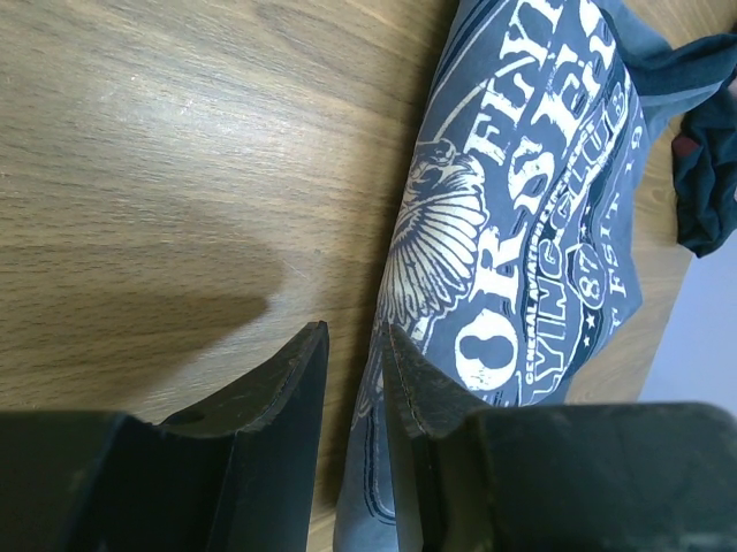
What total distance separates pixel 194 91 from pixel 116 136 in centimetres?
2.3

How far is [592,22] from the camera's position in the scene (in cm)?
18.5

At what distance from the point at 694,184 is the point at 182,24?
490mm

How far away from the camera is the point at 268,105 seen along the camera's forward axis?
0.13 meters

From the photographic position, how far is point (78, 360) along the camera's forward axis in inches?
4.65

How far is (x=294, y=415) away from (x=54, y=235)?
0.07 metres

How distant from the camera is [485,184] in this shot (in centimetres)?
16.5

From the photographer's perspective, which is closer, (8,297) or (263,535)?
(263,535)

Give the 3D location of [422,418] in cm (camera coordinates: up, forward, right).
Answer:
(-2.1, 7.1, 0.8)

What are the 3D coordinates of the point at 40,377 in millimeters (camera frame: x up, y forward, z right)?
(-24, 113, -84)

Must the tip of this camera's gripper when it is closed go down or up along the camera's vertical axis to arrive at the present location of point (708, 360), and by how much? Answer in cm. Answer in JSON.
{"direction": "down", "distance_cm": 9.6}

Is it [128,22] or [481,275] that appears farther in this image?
[481,275]

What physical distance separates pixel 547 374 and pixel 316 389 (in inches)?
5.00

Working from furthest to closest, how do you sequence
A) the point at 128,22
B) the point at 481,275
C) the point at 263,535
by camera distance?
the point at 481,275 > the point at 128,22 > the point at 263,535

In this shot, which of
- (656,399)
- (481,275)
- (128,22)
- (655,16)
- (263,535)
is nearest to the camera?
(263,535)

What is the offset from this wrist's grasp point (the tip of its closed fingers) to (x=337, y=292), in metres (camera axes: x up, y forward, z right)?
(0.012, 0.026, -0.007)

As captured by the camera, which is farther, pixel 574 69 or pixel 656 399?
pixel 656 399

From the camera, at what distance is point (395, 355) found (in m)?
0.11

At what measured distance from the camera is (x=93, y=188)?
4.26 inches

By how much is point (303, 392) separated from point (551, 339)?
146 mm

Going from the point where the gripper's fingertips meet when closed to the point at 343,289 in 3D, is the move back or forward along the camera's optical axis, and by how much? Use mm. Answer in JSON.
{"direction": "forward", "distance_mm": 28}

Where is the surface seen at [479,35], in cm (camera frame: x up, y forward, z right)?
(8.5, 15.4, 3.7)

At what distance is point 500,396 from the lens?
18.2 cm

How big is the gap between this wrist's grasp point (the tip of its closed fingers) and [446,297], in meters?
0.04

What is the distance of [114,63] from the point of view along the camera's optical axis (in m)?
0.10

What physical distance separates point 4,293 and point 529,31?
0.589 ft

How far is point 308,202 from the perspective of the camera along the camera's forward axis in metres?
0.15
